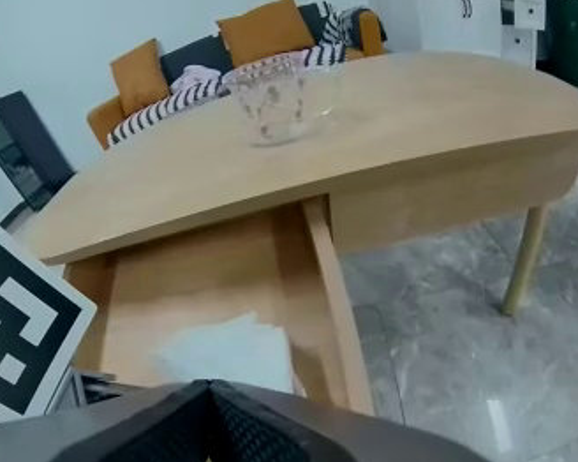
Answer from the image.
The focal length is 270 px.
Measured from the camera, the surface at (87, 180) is 16.6 in away.
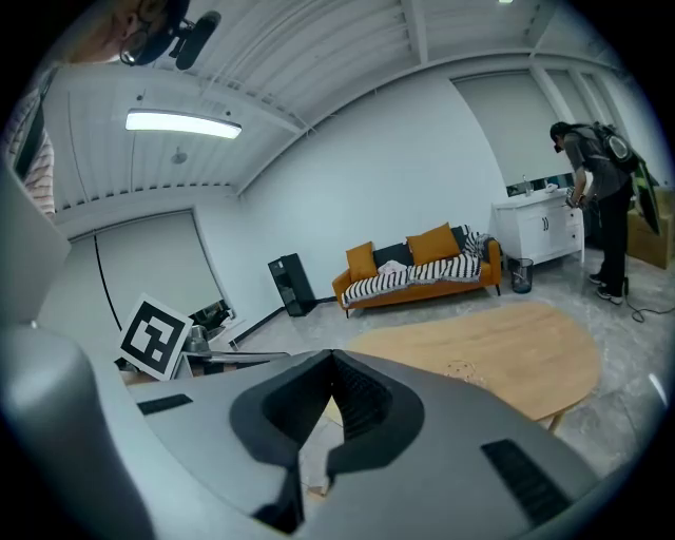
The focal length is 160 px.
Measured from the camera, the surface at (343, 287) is 73.8 in away.
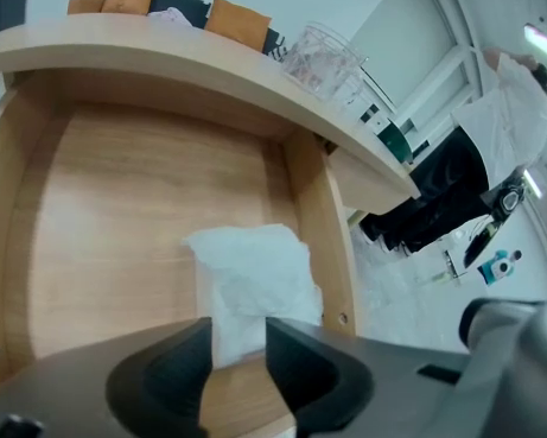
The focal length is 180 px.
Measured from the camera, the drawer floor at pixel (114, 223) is 4.6 in away.
